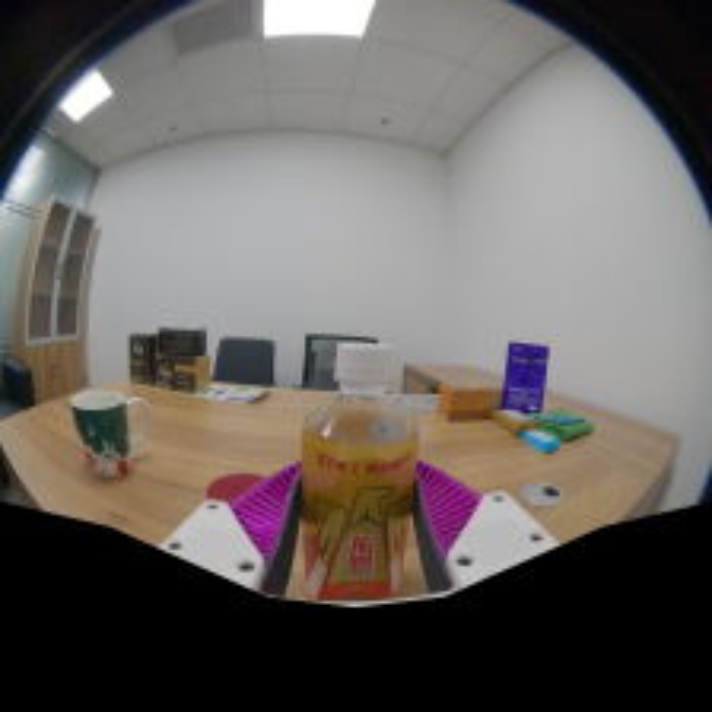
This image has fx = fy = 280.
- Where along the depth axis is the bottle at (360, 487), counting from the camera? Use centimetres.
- 10.2cm
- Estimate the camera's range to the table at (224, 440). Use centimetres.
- 39.8cm
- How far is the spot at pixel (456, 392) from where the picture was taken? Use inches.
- 23.5in
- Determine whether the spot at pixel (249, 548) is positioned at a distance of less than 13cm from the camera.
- yes
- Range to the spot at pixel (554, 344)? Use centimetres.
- 95.4cm
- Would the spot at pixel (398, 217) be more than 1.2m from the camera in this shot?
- yes
